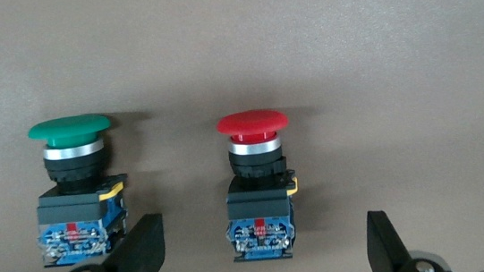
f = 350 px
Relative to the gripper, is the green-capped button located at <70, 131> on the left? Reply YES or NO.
YES
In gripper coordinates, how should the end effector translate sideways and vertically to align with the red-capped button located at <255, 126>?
0.6 cm left, 4.0 cm up
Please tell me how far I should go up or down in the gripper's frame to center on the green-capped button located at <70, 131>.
3.7 cm up
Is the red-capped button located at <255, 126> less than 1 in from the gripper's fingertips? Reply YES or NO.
NO
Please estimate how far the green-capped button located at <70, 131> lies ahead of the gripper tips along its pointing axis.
2.2 cm
